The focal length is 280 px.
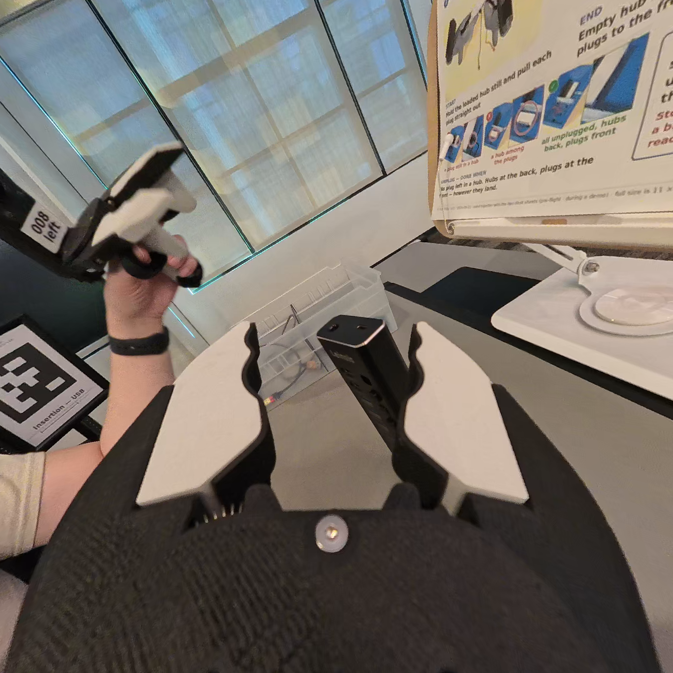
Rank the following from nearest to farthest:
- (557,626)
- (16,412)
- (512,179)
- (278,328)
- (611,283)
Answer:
1. (557,626)
2. (512,179)
3. (611,283)
4. (278,328)
5. (16,412)

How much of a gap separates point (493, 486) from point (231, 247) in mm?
2973

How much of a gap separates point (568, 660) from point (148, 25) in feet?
11.125

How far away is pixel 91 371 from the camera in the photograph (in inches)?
33.60

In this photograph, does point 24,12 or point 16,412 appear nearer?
point 16,412

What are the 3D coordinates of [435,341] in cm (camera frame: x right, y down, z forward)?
(3.8, 0.2, 11.0)

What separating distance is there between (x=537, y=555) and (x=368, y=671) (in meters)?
0.035

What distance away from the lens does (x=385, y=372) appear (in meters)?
0.161

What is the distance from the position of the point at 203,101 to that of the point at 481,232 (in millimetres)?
2992

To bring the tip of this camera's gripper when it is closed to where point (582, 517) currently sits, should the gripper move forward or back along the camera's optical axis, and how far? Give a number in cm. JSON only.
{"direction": "back", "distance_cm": 8.9}

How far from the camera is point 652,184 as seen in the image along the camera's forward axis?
15.2cm

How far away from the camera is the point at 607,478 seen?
18.8 cm

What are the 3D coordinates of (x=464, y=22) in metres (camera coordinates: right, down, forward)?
(0.110, -0.268, 0.241)

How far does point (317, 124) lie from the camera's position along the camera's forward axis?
101.49 inches

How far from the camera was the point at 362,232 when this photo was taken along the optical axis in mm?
2947

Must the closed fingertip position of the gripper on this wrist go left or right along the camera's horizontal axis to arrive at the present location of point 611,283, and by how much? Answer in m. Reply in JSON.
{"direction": "right", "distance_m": 0.302}

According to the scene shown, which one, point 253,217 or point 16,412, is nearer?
point 16,412

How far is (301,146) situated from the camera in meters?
2.599

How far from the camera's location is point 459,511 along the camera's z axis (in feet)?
0.207

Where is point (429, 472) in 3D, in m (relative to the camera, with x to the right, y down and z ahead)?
(0.022, 0.032, 0.066)

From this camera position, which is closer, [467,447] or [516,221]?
[467,447]

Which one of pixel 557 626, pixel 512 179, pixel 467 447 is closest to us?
pixel 557 626

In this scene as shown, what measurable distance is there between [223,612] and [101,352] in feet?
9.958

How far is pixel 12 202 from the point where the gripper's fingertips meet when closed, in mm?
310

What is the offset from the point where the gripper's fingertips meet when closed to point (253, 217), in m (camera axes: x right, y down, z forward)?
(-0.782, -1.119, 2.532)

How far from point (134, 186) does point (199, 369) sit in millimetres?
267

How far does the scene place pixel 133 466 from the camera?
0.214 feet
